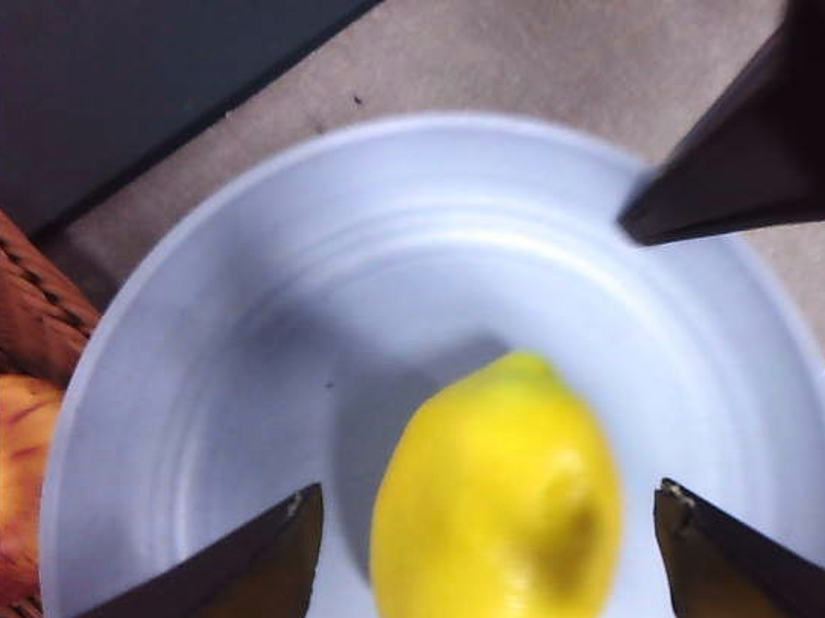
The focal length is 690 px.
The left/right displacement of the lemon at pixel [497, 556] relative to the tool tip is 1 mm right.
